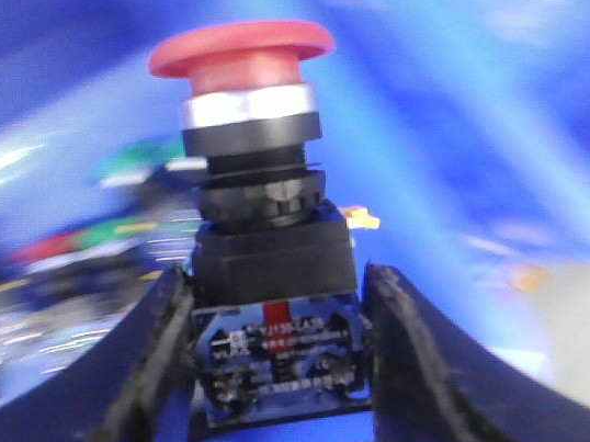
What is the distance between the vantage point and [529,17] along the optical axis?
0.424 meters

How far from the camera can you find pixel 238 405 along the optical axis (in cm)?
11.1

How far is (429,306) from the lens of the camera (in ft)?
0.328

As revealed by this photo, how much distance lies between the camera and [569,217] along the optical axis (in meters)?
0.217

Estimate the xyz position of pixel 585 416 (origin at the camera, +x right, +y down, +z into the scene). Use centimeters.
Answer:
(3.4, 2.3, 6.8)

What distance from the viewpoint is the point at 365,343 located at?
0.364 ft

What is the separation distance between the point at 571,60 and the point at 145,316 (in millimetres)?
426

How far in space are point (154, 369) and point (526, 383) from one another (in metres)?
0.053

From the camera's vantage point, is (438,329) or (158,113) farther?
(158,113)

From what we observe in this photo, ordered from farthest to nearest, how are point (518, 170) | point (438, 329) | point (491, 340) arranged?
point (518, 170)
point (491, 340)
point (438, 329)

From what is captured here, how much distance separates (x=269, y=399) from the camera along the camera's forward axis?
0.366 feet

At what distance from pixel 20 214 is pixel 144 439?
0.989ft

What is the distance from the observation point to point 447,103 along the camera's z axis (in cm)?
22.4

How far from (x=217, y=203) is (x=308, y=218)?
19 mm

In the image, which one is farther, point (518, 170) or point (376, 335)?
point (518, 170)

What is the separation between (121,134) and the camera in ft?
1.161

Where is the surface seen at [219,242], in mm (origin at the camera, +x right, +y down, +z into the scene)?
(-15, 4, 105)

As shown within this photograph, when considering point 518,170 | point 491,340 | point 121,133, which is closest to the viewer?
point 491,340

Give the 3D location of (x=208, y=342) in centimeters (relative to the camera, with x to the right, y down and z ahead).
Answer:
(-1.7, 2.4, 10.9)

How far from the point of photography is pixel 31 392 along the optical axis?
0.235 ft

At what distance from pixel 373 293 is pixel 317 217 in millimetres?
19

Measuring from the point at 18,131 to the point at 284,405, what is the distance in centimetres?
31.1

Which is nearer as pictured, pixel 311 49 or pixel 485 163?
pixel 311 49
